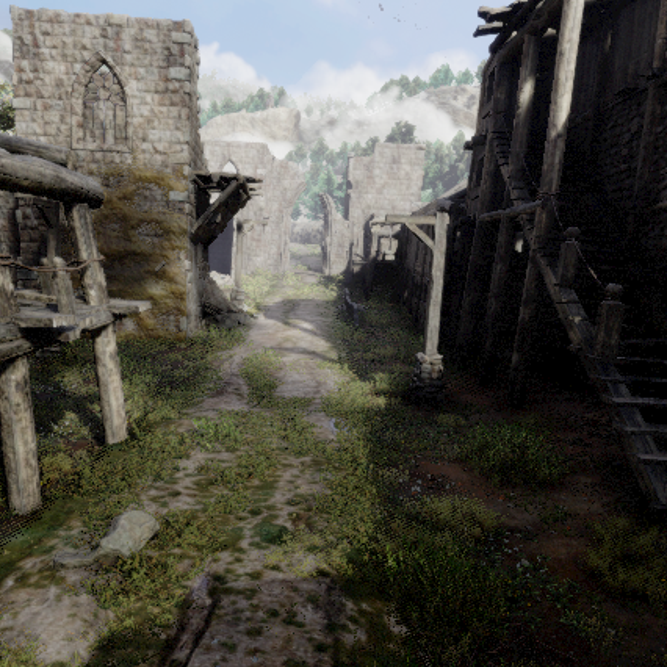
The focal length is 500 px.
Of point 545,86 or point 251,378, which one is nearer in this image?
point 251,378

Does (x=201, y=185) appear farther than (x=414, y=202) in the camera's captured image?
No

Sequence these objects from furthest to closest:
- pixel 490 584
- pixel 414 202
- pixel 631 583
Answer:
pixel 414 202 → pixel 631 583 → pixel 490 584

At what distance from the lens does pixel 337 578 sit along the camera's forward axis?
5574mm

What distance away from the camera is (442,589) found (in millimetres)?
5386

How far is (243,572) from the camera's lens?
5.56 m

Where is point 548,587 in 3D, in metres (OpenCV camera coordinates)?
(2.40, 2.86, 5.75)

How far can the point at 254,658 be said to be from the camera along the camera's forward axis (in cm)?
432

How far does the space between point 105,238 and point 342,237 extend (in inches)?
1055

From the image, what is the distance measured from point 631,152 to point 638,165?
0.70 m

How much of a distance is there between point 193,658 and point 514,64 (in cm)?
1785

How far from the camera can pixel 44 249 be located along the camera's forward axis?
17.7 m

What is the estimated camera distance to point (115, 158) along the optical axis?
57.7 feet

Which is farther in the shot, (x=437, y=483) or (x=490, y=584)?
(x=437, y=483)

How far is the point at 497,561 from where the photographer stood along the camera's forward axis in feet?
20.6

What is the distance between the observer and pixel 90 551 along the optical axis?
18.5 feet

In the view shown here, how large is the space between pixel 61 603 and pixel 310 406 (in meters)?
7.38

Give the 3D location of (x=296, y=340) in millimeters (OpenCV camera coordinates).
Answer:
(-1470, 279, 19290)

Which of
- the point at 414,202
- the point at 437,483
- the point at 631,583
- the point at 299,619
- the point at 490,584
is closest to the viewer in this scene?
the point at 299,619

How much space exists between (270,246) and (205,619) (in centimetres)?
3921

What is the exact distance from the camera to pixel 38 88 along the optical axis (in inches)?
669

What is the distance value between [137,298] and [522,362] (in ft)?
43.9

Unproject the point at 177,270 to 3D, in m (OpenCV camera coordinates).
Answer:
(-5.83, -2.35, 18.33)
